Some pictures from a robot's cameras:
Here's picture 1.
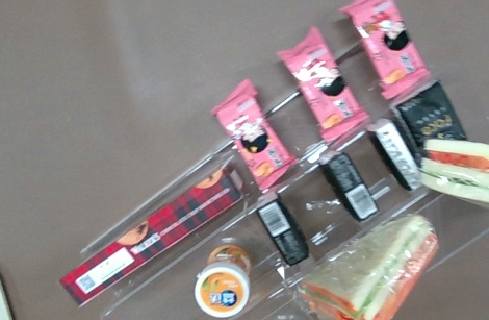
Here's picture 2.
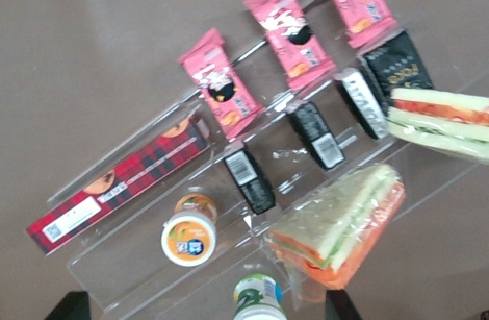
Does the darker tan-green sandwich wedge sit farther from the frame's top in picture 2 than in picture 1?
no
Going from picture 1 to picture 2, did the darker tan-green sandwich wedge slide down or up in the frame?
up
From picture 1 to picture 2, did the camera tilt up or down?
down
